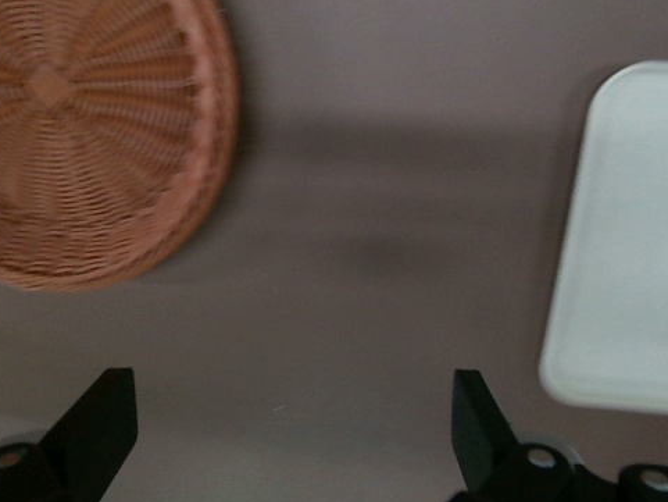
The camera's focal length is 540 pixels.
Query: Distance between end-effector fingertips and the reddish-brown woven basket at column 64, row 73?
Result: 329 mm
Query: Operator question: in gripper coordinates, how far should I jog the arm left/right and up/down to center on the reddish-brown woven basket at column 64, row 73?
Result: 186 mm left and 109 mm up
